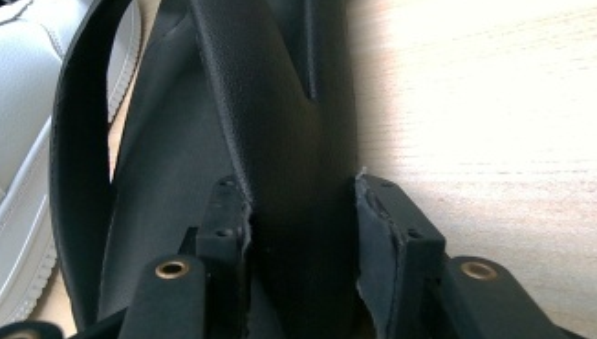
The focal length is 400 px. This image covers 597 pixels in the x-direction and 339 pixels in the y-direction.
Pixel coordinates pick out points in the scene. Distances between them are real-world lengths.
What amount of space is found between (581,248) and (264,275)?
68 millimetres

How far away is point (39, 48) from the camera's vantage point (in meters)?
0.22

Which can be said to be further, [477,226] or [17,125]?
[17,125]

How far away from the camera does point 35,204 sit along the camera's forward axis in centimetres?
19.4

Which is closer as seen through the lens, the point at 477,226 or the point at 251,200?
the point at 251,200

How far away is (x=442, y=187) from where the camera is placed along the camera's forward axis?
0.11 m

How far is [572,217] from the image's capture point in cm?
9.3

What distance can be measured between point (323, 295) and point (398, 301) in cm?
1.8

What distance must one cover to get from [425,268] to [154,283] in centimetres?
4.6

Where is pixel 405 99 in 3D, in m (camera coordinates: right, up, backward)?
(0.034, 0.022, -0.131)

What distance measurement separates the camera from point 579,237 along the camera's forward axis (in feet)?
0.30

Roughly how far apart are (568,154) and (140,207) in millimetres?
160

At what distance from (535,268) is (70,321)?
18.6cm

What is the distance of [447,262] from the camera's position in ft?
0.23

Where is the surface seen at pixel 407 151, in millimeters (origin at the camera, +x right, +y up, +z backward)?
(32, 5, -123)

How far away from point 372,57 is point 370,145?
3.7 centimetres

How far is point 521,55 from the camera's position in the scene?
0.384 ft

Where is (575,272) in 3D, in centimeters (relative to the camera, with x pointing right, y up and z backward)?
(5.9, -2.2, -8.8)

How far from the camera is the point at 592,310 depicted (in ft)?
0.28

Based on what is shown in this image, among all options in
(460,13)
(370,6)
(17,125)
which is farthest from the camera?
(17,125)

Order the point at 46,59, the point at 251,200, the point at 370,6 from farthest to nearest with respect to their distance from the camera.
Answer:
the point at 46,59
the point at 370,6
the point at 251,200

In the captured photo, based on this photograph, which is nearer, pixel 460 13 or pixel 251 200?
pixel 251 200

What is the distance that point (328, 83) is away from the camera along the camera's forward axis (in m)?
0.11
